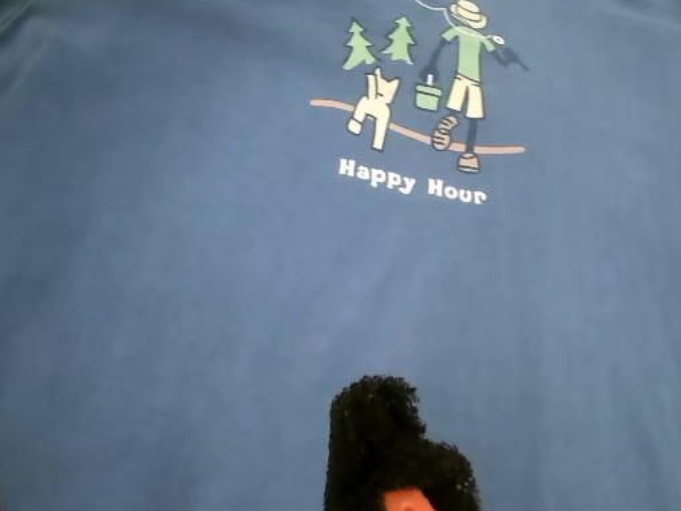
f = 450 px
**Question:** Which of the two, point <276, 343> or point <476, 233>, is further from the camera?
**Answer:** point <476, 233>

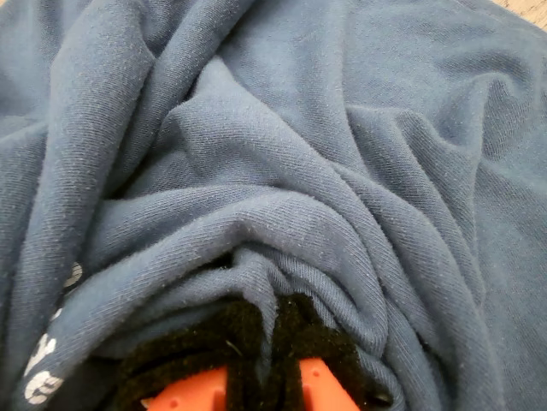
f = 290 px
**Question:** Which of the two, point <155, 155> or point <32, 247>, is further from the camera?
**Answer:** point <155, 155>

